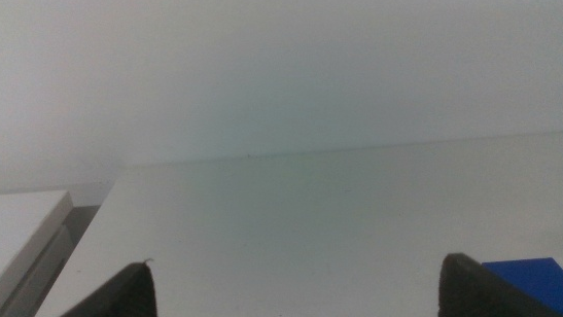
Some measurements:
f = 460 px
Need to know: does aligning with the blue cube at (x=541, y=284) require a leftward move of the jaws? No
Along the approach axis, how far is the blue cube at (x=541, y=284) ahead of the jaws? 152 mm more.
